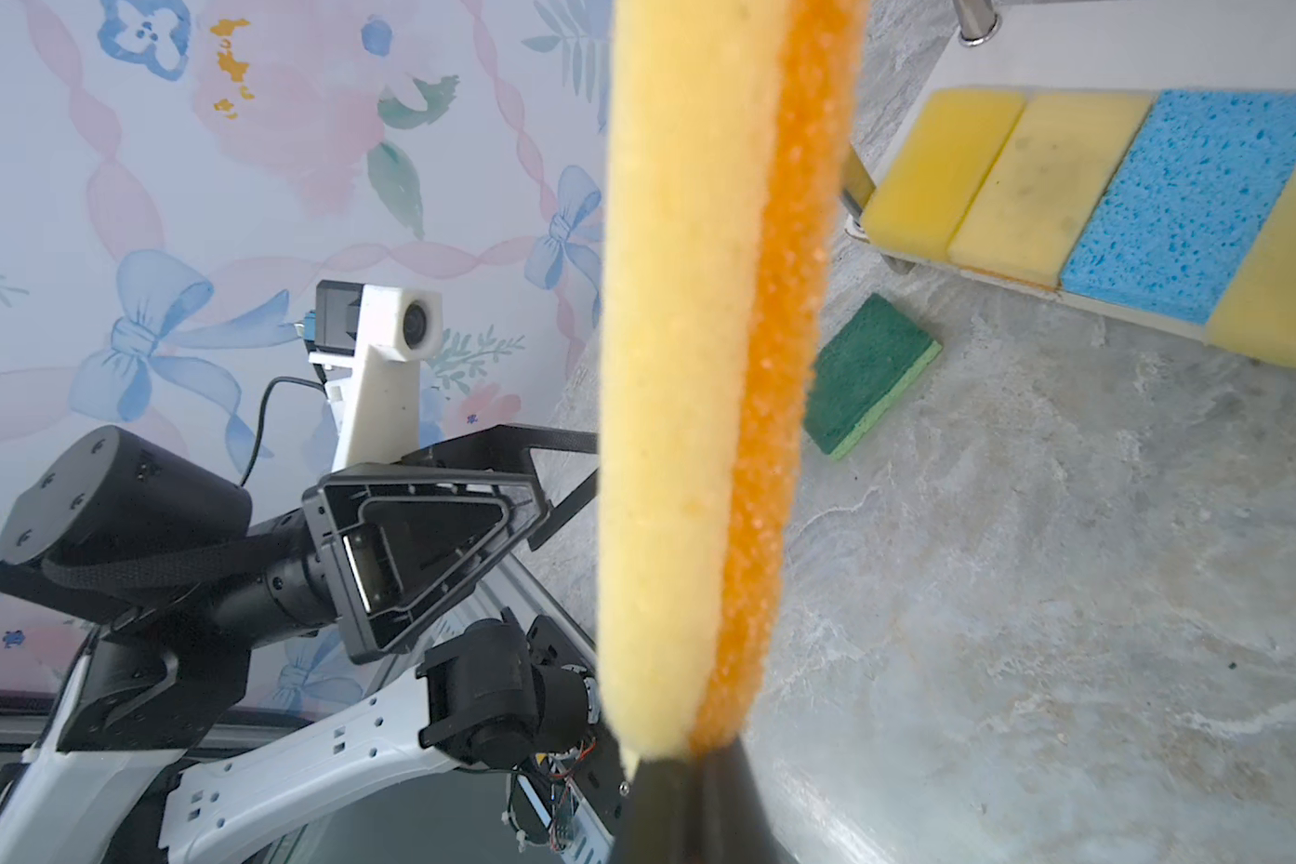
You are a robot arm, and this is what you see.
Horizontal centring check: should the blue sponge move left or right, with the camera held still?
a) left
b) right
a
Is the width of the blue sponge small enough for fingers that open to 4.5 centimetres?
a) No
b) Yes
a
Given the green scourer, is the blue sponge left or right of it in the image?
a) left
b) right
b
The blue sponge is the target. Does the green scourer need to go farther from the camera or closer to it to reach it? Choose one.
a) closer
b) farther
a
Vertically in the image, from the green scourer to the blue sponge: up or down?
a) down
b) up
b
